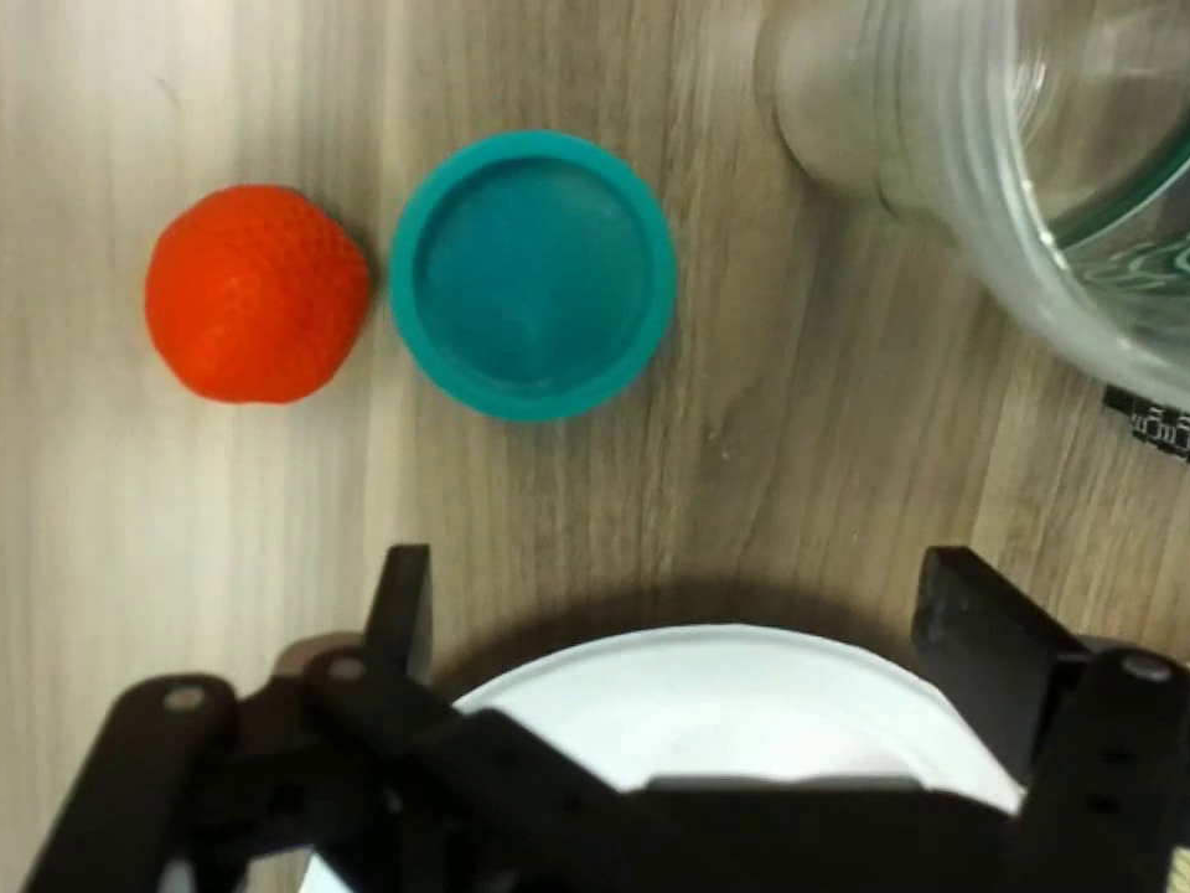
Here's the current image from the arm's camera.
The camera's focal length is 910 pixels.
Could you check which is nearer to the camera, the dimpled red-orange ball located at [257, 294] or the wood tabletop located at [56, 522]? Looks like the dimpled red-orange ball.
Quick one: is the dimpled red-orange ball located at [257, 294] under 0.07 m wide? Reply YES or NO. YES
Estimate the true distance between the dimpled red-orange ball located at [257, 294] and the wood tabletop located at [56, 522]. Straight line: 0.099 m.
